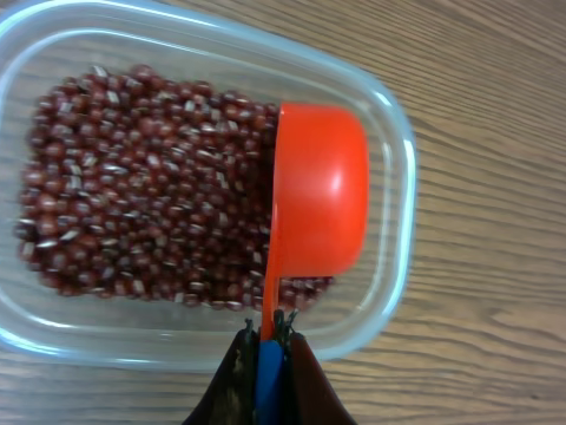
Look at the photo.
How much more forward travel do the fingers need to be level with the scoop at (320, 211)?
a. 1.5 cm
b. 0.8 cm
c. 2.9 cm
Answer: c.
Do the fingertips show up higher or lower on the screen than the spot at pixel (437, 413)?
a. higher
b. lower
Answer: a.
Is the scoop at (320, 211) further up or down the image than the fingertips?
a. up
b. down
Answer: a.
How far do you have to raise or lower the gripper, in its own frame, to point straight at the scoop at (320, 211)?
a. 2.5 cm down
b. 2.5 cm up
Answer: b.
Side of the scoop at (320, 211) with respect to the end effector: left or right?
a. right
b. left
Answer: a.
